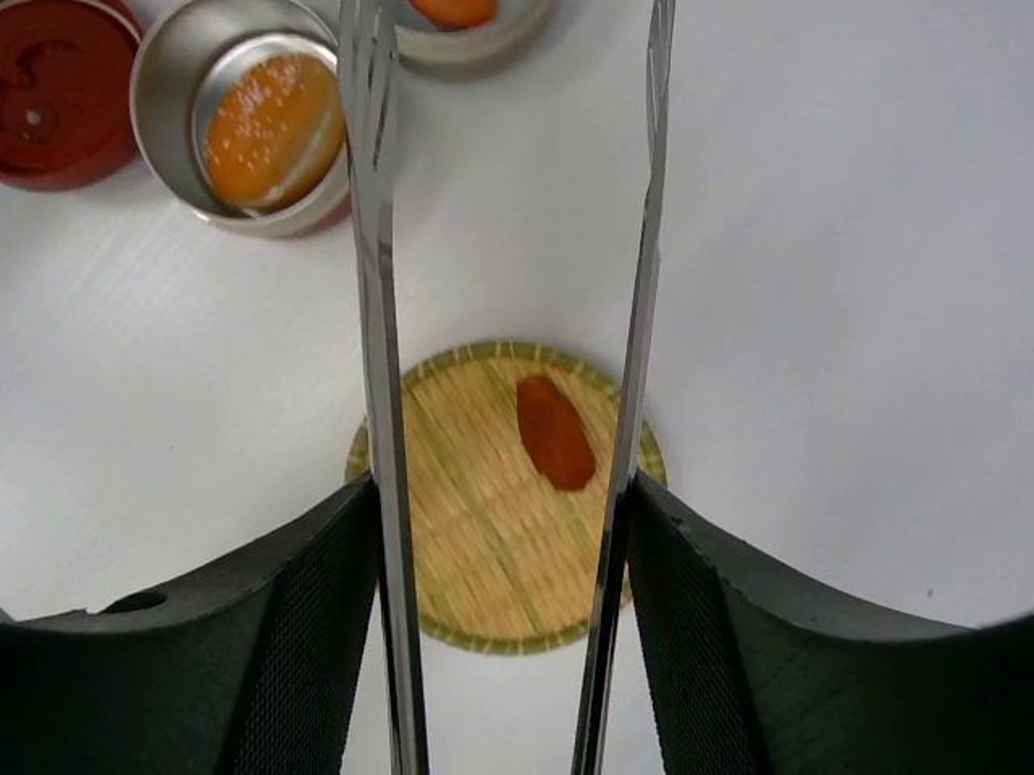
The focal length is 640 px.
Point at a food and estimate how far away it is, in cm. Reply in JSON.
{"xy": [554, 439], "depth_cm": 33.9}
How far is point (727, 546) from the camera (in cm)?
9.8
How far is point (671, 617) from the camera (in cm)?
10.1
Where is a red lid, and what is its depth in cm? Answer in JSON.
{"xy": [67, 49], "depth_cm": 33.6}
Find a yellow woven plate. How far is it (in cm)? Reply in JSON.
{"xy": [504, 544], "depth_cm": 36.3}
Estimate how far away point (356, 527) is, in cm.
11.4
